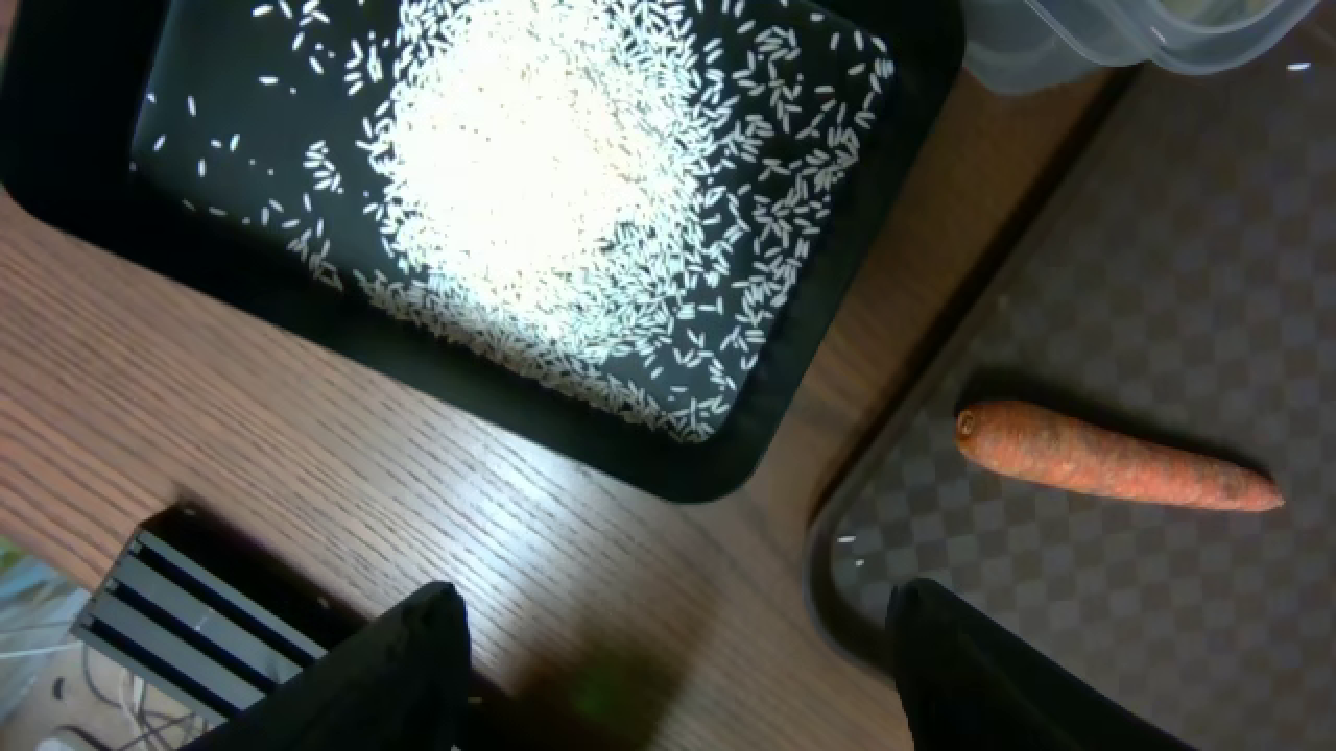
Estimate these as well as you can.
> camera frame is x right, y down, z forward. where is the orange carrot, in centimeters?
(12.2, 2.2, 23.9)
